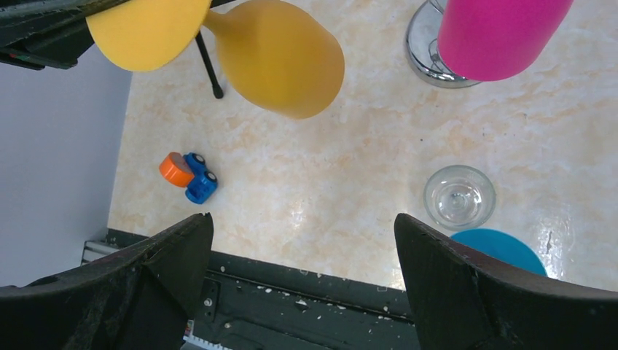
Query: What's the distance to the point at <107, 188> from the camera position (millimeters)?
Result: 770
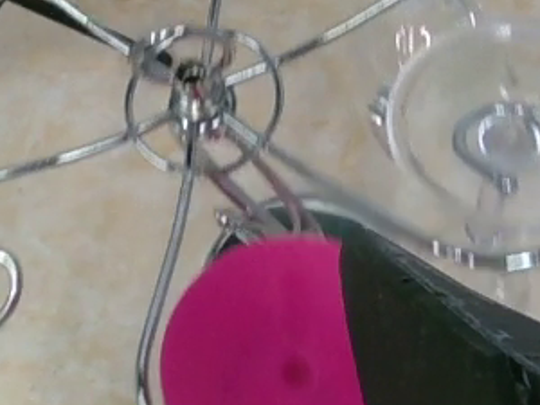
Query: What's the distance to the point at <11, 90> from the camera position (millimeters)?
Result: 668
